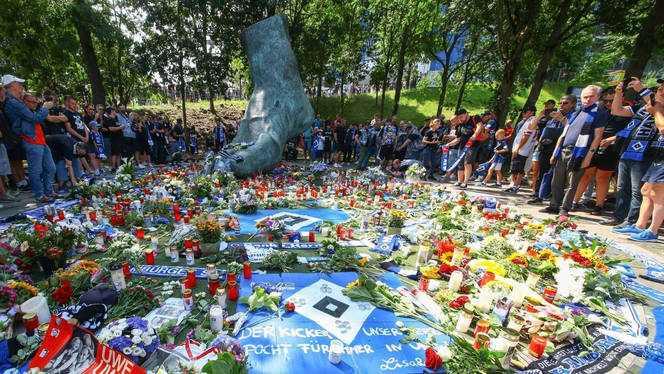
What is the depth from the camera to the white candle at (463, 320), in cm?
282.0
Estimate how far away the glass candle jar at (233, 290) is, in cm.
316.2
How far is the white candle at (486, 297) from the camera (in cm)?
308.8
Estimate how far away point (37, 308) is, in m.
2.576
